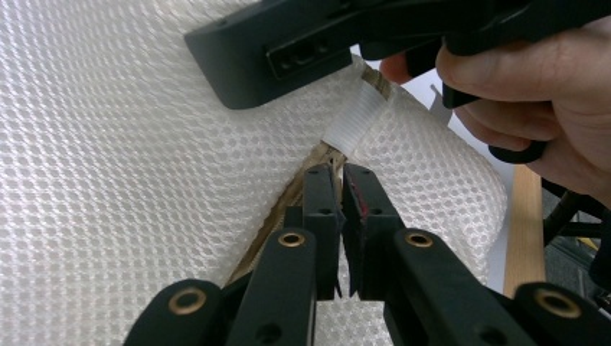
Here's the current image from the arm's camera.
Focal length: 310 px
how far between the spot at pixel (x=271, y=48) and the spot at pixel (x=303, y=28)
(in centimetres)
roughly 0.8 centimetres

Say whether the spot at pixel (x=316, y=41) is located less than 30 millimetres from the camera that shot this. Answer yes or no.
No.

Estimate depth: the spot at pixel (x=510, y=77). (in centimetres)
Estimated at 6.8 centimetres.

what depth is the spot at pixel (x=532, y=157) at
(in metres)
It's about 0.116 metres away.

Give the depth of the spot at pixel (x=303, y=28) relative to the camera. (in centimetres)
Roughly 6.7 centimetres from the viewpoint.

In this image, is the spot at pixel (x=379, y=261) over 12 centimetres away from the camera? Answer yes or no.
No.

